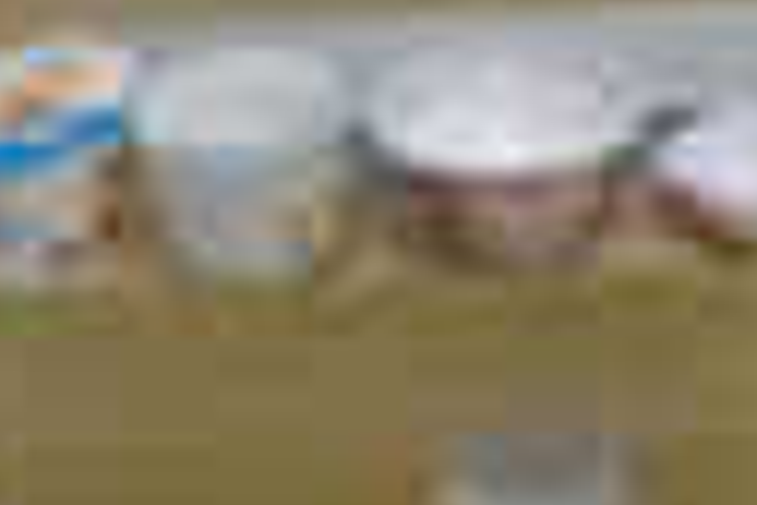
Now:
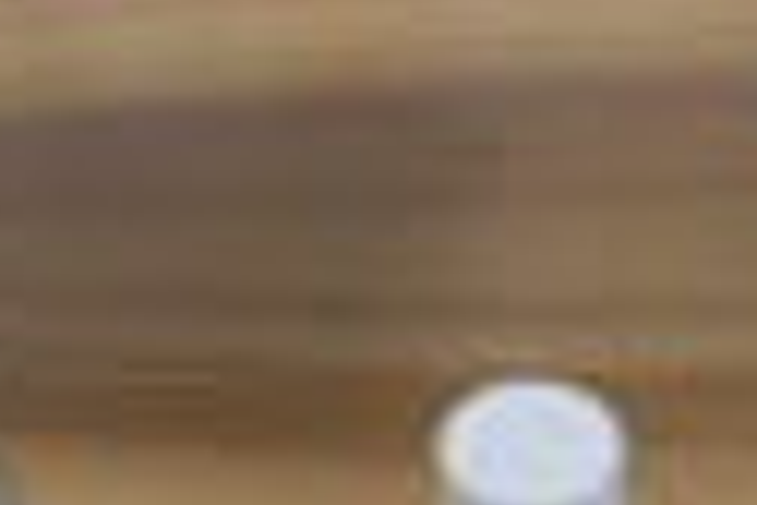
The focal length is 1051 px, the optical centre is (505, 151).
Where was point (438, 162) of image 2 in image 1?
out of view
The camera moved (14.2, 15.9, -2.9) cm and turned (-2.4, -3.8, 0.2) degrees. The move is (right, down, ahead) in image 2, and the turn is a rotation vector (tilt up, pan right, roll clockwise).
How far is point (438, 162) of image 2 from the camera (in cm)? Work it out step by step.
Match in image 1: out of view, so can't triangulate
Depth by eye: about 38.0 cm
